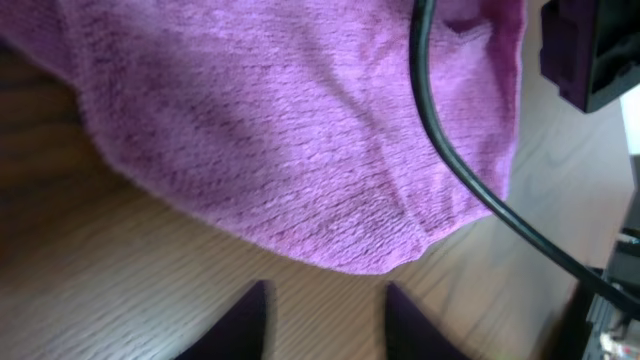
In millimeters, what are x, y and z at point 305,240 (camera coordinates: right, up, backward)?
(-9, -31, -170)

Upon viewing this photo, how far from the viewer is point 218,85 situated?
5.83 inches

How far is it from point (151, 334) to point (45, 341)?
34mm

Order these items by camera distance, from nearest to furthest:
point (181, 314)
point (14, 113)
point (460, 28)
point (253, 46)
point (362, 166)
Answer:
point (14, 113), point (181, 314), point (253, 46), point (362, 166), point (460, 28)

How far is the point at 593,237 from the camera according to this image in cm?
48.8

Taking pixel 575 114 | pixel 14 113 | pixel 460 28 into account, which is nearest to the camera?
pixel 14 113

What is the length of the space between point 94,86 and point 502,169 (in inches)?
11.97

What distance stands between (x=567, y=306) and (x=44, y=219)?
1.746 ft

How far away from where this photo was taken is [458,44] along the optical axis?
248mm

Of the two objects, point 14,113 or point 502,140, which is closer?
point 14,113

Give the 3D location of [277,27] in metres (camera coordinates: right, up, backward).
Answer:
(-0.023, 0.079, -0.167)

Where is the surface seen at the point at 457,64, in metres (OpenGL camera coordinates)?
(0.106, 0.091, -0.253)

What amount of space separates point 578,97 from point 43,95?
195mm

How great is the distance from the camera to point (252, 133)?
0.157 meters

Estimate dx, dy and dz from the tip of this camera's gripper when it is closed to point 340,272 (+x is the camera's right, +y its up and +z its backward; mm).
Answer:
(12, -20, -96)

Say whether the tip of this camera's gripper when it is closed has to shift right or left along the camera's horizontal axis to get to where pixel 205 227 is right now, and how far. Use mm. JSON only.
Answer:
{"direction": "left", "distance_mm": 51}

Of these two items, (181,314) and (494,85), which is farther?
(494,85)

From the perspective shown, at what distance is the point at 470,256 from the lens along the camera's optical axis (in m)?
0.277

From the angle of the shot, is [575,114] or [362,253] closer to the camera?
[362,253]

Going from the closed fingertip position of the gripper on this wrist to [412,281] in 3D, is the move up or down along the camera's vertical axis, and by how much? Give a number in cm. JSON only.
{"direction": "down", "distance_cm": 3.8}

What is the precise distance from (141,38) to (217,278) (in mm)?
107

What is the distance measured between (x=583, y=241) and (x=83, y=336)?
22.60 inches

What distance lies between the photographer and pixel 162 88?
0.135m

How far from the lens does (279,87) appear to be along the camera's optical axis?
0.166 meters

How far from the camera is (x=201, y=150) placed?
0.468ft

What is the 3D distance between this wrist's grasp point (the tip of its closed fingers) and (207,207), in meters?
0.073

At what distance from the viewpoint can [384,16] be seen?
21.6 cm
